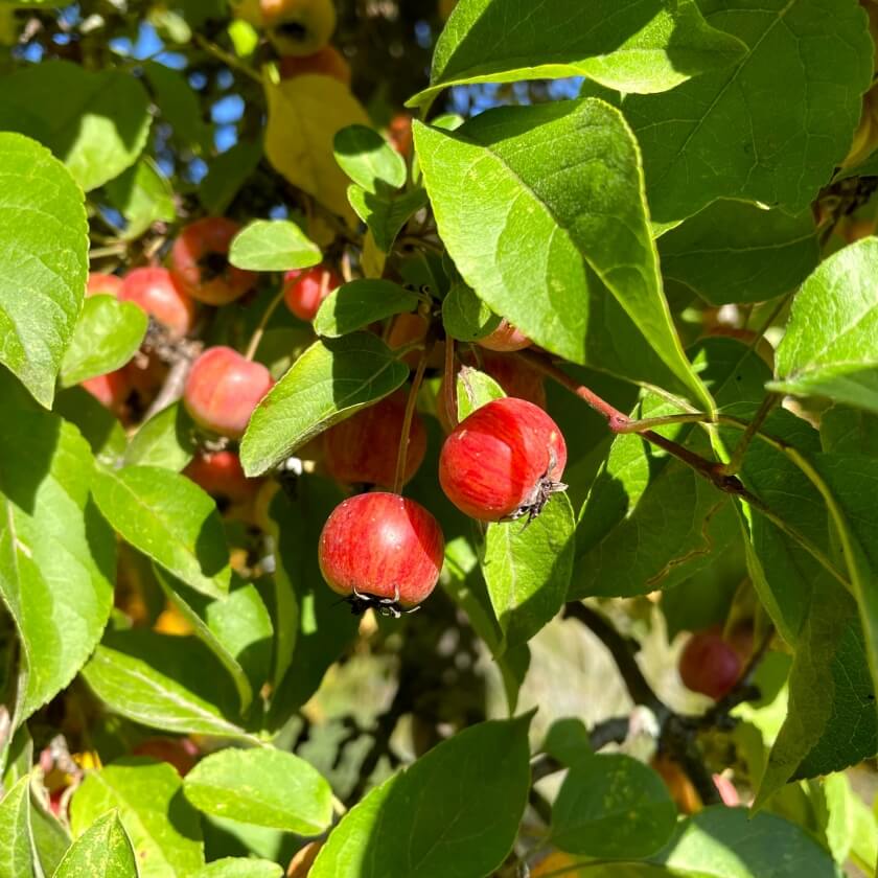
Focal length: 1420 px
Looking through the camera, the broad green leaf located at (x=553, y=225) is about 255 mm away.
The direct distance between the broad green leaf located at (x=553, y=225) and the fruit stem located at (x=409, y=421) works out to 72 mm.
Width-wise, the yellowing leaf located at (x=312, y=136) comes in at 30 mm.
The small red apple located at (x=503, y=461) has a width of 26 mm.
